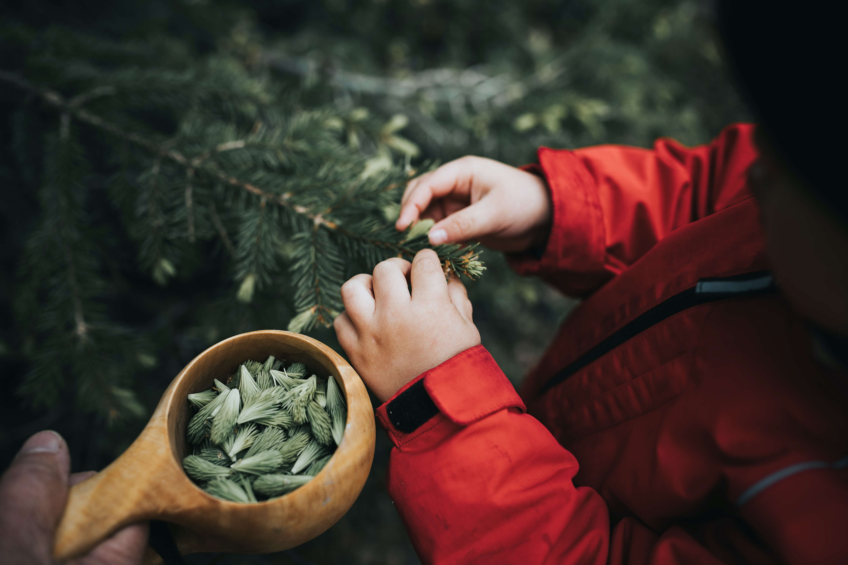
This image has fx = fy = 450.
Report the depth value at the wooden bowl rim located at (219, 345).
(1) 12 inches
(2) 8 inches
2

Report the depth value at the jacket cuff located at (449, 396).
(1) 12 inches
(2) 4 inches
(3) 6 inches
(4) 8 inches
4

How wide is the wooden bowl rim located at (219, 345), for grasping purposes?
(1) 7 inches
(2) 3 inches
2

